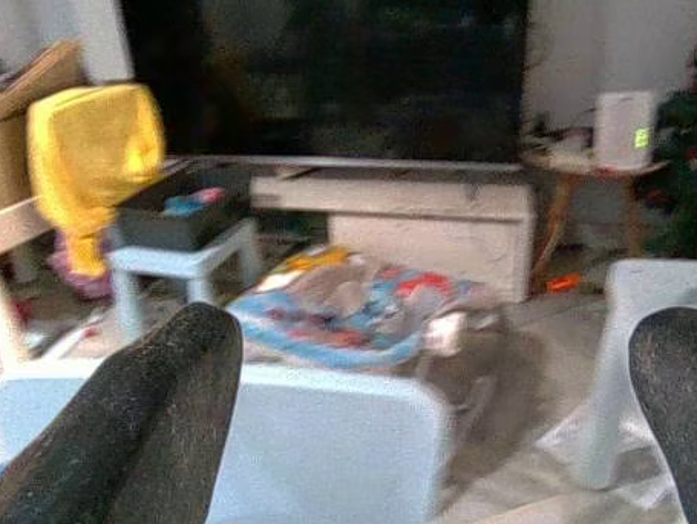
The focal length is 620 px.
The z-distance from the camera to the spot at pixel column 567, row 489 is 111.2 centimetres.
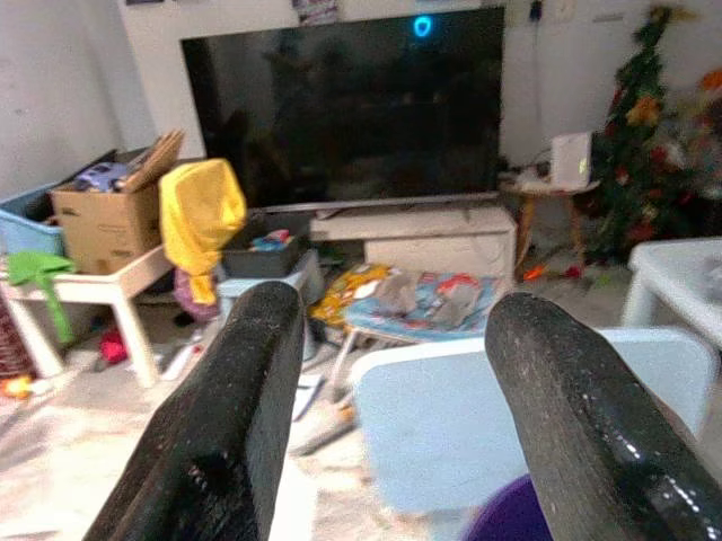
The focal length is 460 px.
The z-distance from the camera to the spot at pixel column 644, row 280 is 98.5 centimetres.
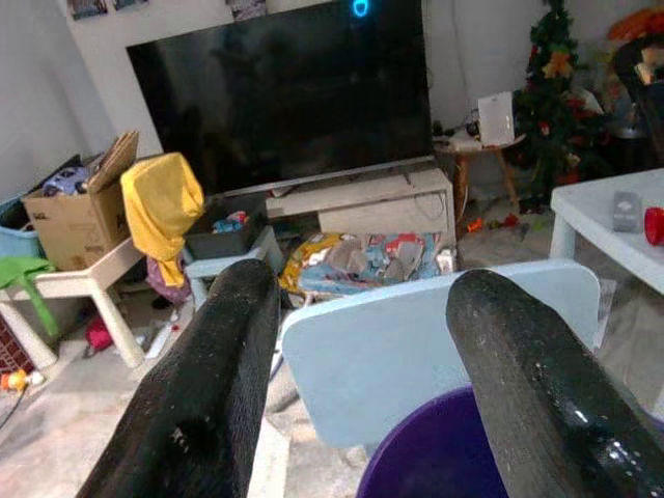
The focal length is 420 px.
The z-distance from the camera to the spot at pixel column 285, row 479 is 99.1 centimetres.
